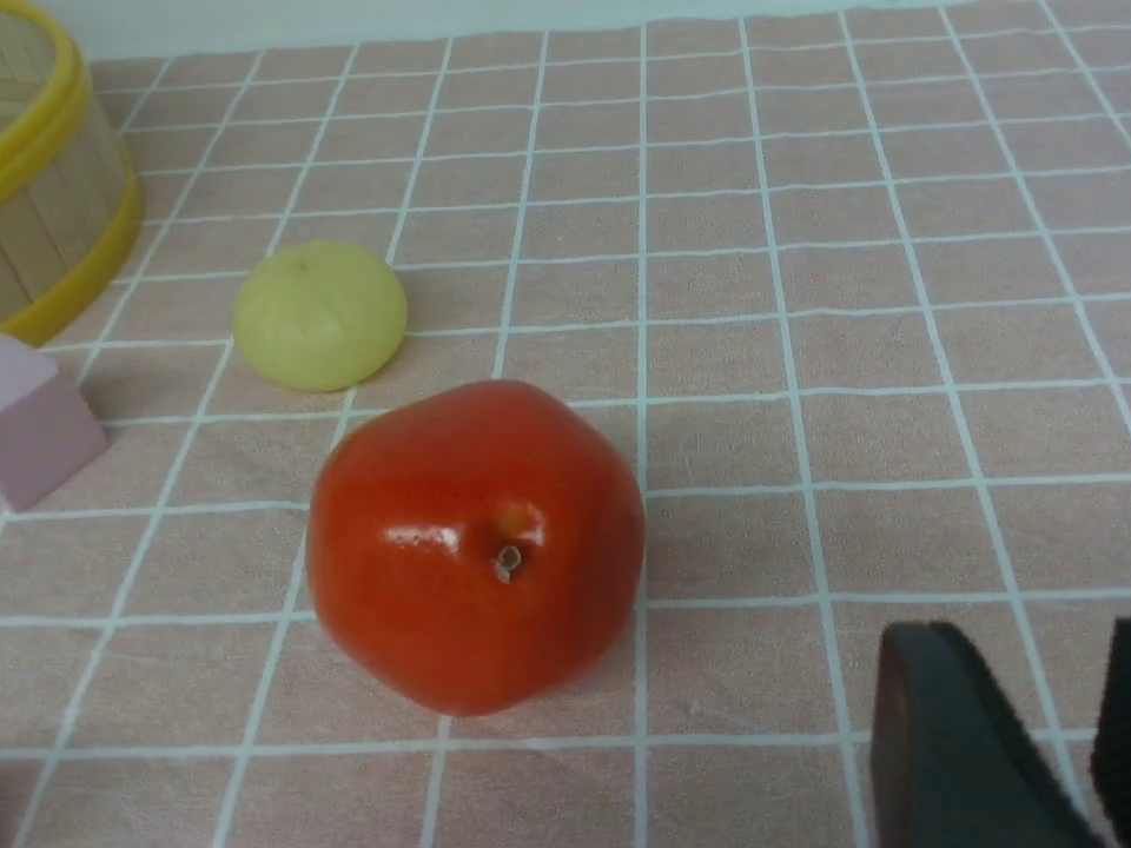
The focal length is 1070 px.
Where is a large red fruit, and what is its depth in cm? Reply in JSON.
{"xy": [475, 543], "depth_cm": 21.7}
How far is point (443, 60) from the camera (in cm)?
52.8
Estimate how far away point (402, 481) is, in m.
0.225
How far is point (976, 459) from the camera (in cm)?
31.6
